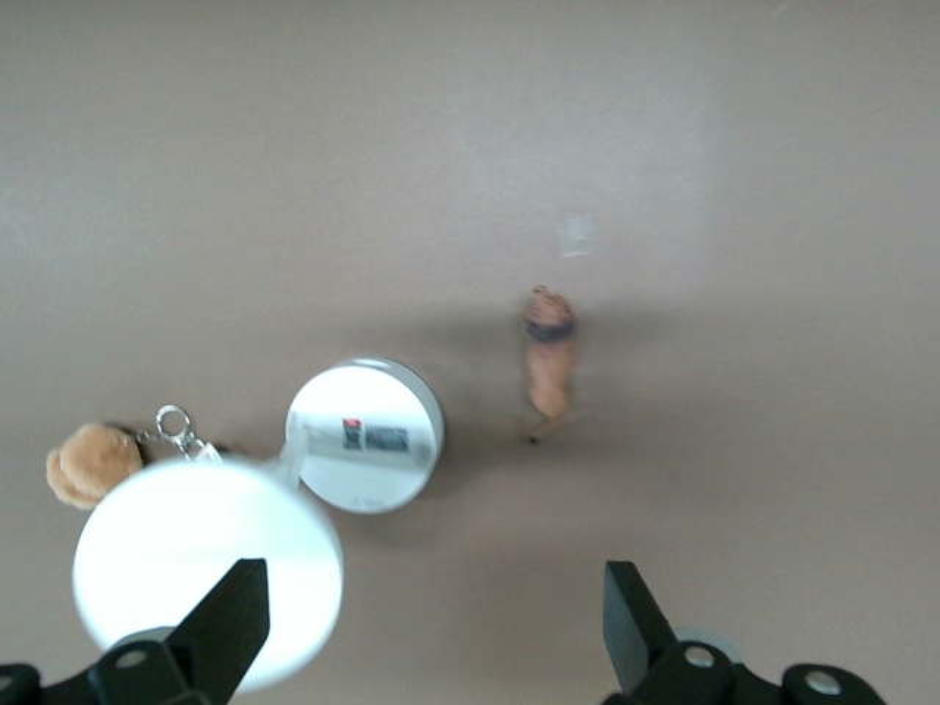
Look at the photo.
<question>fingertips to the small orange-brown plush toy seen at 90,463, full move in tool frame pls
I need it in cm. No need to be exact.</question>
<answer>Go 30 cm to the left, 5 cm down and 29 cm forward.</answer>
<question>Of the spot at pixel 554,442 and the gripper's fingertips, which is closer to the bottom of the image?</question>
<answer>The gripper's fingertips are closer to the bottom edge than the spot at pixel 554,442.</answer>
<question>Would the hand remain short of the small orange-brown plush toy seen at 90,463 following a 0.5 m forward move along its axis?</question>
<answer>No.</answer>
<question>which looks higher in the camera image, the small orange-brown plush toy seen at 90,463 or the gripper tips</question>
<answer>In the camera image, the small orange-brown plush toy seen at 90,463 appears higher than the gripper tips.</answer>
